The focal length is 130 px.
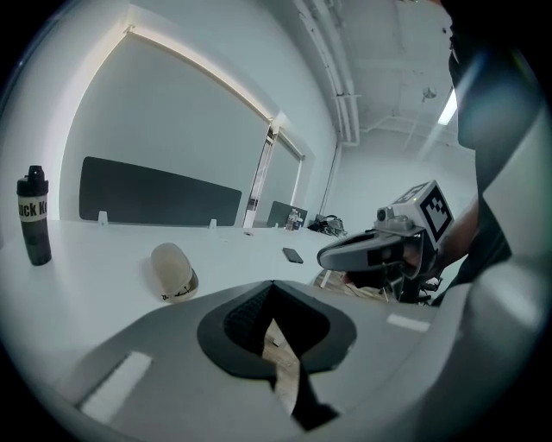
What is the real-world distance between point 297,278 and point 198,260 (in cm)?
35.1

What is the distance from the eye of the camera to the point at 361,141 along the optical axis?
8.555ft

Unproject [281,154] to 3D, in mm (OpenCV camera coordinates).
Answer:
(68, -754, 1415)

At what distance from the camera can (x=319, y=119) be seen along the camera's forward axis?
5.421ft

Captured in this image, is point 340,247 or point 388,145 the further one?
point 388,145

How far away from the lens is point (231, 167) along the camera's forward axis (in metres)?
0.917

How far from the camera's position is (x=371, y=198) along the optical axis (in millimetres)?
2500

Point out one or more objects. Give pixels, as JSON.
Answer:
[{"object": "strip light", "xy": [447, 105]}]

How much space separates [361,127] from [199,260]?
3860 mm

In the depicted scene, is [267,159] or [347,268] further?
[267,159]

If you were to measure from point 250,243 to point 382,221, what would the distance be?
0.597 m

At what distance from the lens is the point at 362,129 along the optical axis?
2.373m

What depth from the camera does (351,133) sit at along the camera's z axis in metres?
2.418

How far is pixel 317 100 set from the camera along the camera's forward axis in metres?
1.486

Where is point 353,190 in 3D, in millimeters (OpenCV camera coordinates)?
(1774, -660, 2694)

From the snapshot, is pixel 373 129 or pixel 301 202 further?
pixel 373 129

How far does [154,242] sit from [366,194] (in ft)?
11.025

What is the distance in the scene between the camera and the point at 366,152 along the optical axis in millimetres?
2561
